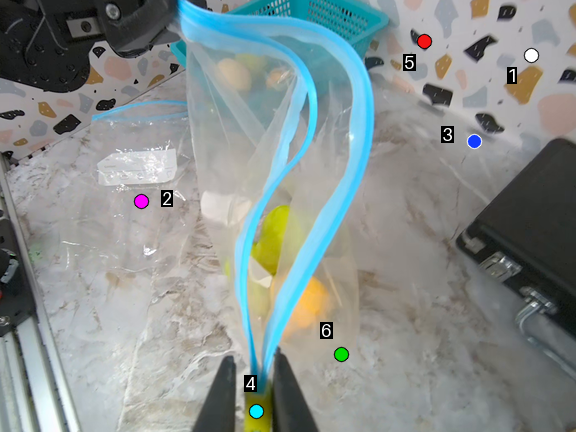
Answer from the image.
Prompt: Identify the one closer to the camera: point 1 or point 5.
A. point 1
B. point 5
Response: A

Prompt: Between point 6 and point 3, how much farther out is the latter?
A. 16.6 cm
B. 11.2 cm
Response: A

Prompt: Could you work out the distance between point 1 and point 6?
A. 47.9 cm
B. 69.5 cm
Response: A

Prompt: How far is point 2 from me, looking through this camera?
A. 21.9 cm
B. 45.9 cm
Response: B

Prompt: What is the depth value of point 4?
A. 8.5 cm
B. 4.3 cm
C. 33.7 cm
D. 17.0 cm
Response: A

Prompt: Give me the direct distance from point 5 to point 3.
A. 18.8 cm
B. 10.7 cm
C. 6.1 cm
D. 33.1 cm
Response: A

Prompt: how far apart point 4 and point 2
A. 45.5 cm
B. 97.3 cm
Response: A

